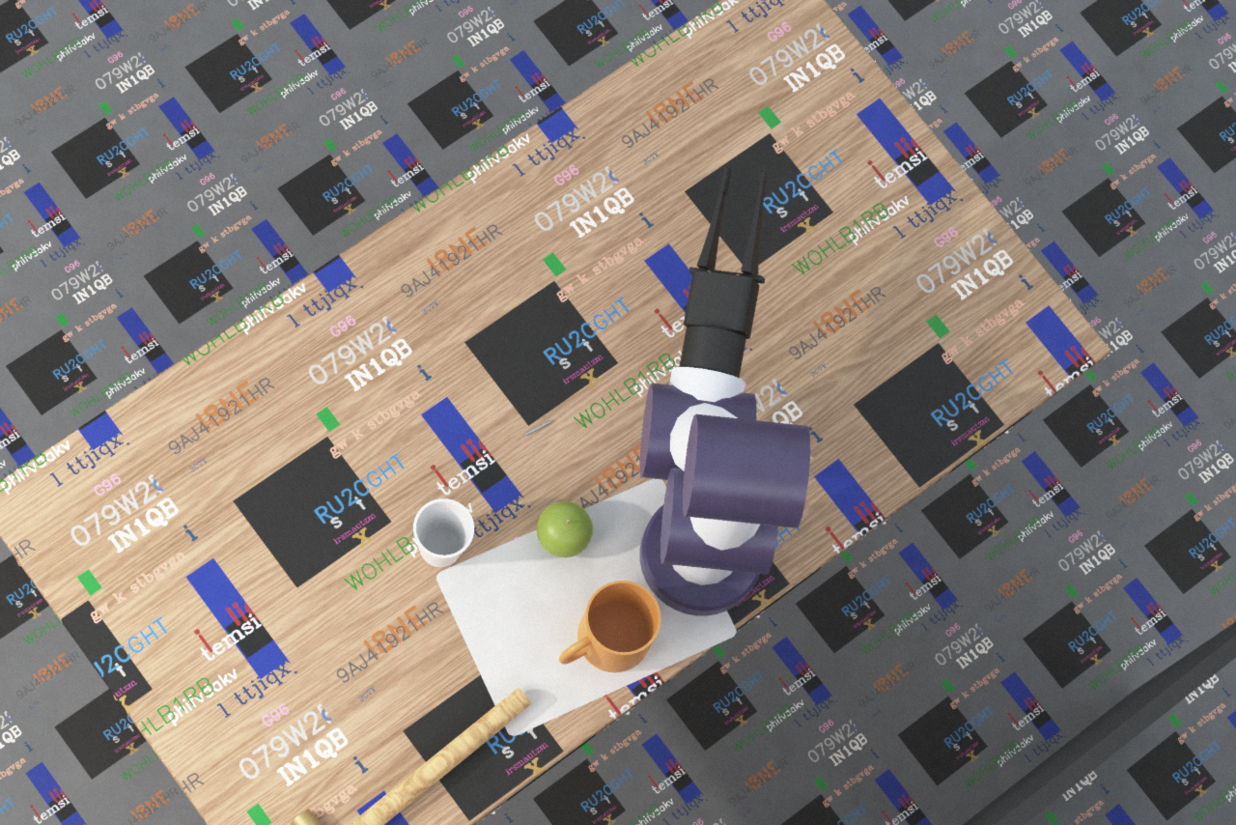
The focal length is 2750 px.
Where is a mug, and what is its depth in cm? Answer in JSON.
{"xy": [616, 627], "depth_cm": 319.5}
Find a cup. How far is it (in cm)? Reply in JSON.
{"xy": [442, 531], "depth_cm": 320.7}
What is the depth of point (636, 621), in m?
3.199
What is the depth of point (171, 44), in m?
4.153
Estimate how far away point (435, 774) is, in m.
3.104
